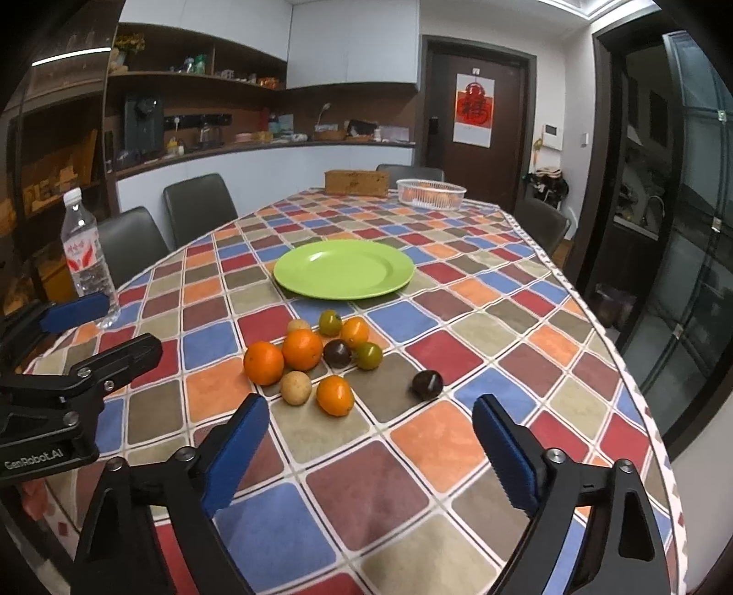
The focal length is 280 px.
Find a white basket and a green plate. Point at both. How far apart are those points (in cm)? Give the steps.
White basket: pixel (416, 193), depth: about 91.3 cm
Green plate: pixel (332, 269), depth: about 45.2 cm
Difference in the image plane: about 41.5 cm
Depth difference = 91.3 - 45.2 = 46.1 cm
Straight-line distance = sqrt(difference in the image plane^2 + depth difference^2) = sqrt(41.5^2 + 46.1^2) = 62.0 cm
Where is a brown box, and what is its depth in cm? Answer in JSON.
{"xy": [339, 180], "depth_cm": 103.0}
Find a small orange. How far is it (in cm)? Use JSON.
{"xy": [263, 358], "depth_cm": 23.7}
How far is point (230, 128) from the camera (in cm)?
158.0
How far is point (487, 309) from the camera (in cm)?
38.2
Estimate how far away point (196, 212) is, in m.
0.999
